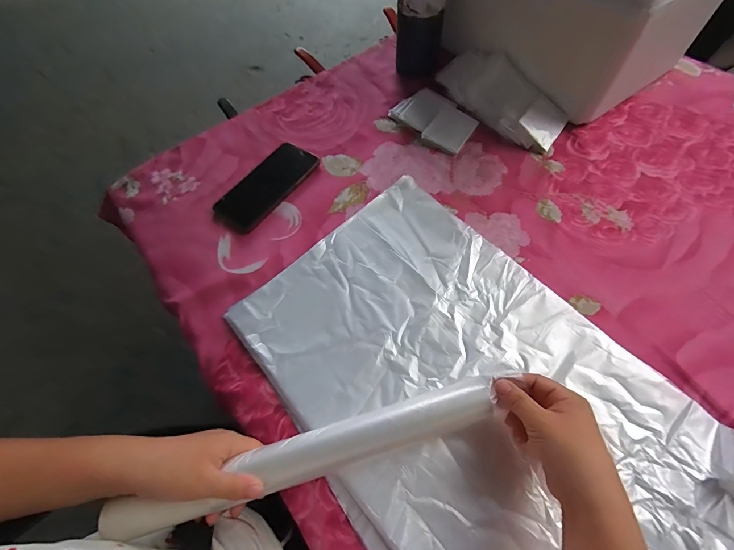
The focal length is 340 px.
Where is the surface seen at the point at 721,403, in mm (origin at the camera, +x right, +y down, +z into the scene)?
(361, 131, 351)

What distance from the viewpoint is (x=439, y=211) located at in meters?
0.47

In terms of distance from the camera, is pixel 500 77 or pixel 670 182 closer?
pixel 670 182

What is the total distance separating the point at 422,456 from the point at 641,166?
1.673 feet

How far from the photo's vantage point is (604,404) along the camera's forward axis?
34.9 cm

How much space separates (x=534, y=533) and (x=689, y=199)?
1.557 feet

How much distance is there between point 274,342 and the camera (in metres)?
0.40

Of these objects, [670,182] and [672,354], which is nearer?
[672,354]

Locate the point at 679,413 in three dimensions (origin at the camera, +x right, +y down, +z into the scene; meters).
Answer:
(0.308, 0.137, 0.339)

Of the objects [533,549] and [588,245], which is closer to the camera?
[533,549]

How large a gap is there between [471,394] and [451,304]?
0.11 m

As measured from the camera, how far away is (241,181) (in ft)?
1.72

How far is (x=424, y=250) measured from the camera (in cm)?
44.6

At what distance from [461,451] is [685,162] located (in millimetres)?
528

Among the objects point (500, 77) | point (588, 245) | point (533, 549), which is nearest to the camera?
point (533, 549)

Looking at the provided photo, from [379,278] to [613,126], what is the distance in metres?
0.45

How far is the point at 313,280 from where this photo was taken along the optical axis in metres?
0.43

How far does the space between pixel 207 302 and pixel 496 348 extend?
0.35 metres

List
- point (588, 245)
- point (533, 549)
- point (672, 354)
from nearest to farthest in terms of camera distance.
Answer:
point (533, 549) < point (672, 354) < point (588, 245)

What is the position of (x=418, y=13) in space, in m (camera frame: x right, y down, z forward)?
(0.082, -0.415, 0.546)

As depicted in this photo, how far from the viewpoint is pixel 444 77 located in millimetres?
582

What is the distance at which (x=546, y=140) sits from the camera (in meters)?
0.52

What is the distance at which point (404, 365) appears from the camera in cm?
37.9
